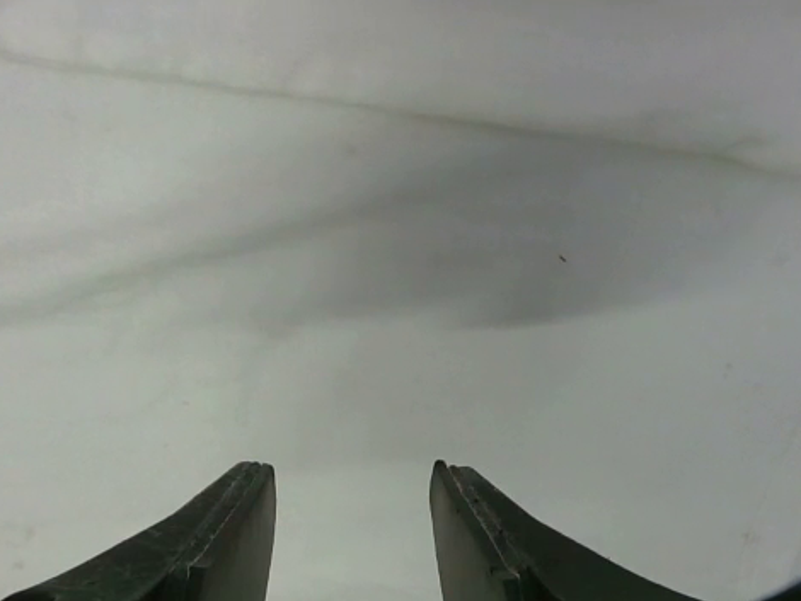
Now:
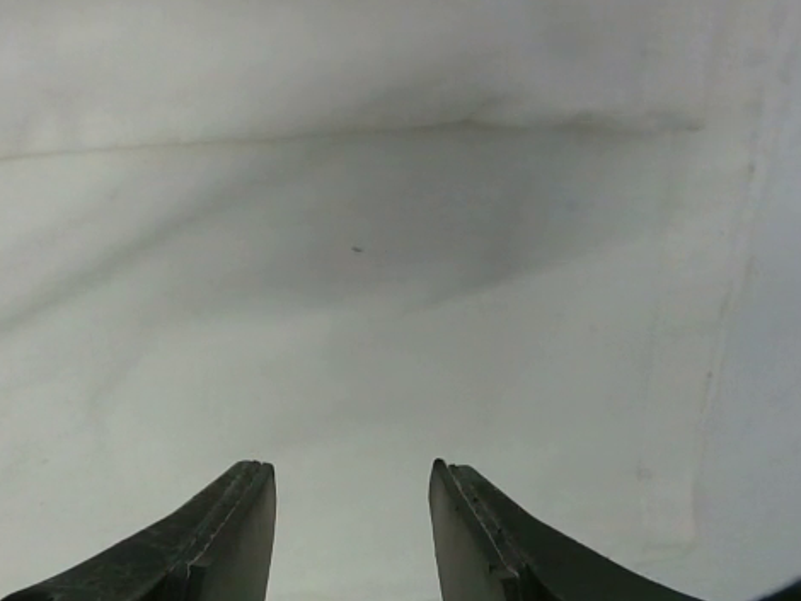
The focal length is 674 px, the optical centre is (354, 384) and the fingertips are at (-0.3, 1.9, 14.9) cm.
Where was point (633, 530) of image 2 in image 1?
[724, 589]
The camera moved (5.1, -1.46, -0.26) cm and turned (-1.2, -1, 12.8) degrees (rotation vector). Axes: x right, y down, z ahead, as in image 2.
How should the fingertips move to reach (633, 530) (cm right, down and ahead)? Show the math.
Same point in image 1: (724, 589)
Lens distortion: small
With the camera's turn undone = (724, 589) rotated by (1.2, 1, -12.8) degrees = (773, 487)
Parallax in x = 773 - 633 = 140 px
Pixels from centre = 773 - 354 = 419 px
Depth = (focal length * move right - pixels from centre * move ahead) / parallax = (674 * 5.1 - 419 * (-0.26)) / 140 = (3437.4 - (-108.94)) / 140 = 3546.34 / 140 = 25.3 cm
Right of the camera = (x - centre x) * depth / focal length = (633 - 354) * 25.3 / 674 = 10.5 cm
Down from the camera = (y - centre y) * depth / focal length = (530 - 384) * 25.3 / 674 = 5.5 cm
Offset = (right, down, depth) - fingertips = (10.5, 5.5, 25.3) - (-0.3, 1.9, 14.9) = (10.8, 3.6, 10.4) cm
If I closed now, would that point be between the fingertips? no
